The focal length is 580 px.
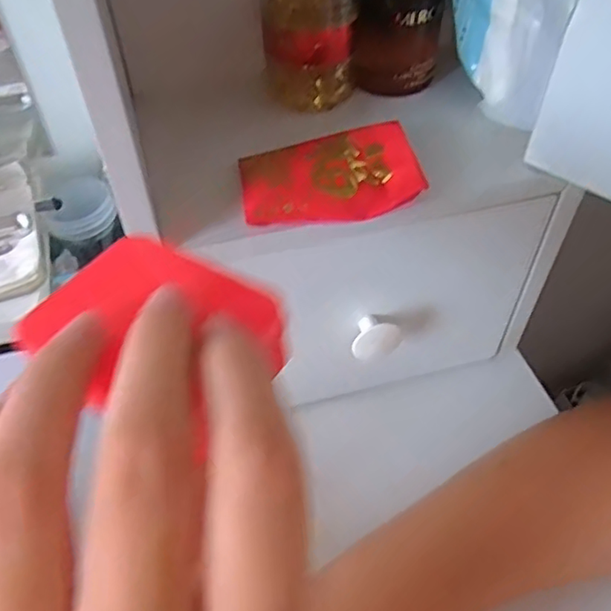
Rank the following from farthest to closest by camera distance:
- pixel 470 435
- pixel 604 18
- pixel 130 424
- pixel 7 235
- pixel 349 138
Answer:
pixel 470 435
pixel 7 235
pixel 349 138
pixel 604 18
pixel 130 424

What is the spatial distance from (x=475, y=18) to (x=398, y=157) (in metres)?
0.09

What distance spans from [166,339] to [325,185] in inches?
5.90

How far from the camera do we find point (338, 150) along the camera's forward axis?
263 millimetres

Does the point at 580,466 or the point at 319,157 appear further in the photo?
the point at 580,466

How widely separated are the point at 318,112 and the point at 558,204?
0.14 m

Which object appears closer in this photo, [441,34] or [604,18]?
[604,18]

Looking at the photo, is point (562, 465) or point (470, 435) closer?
point (562, 465)

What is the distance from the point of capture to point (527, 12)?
0.819 ft

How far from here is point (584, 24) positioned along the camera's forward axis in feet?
0.75

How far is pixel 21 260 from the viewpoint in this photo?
0.940 feet

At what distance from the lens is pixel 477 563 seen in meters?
0.27

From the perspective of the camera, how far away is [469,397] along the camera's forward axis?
16.13 inches

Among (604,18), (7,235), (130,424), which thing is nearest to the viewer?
(130,424)

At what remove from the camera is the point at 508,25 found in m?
0.27

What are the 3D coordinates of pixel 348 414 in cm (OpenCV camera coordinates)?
(3.1, 7.8, 41.2)

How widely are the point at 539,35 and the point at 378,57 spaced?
0.09m

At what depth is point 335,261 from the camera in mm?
280

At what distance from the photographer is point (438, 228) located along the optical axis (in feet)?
0.94

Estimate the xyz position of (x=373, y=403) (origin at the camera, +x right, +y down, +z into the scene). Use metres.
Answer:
(0.049, 0.071, 0.414)

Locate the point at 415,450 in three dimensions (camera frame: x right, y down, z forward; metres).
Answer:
(0.081, 0.107, 0.425)

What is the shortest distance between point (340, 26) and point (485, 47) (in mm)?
74

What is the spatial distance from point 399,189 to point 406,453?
237mm
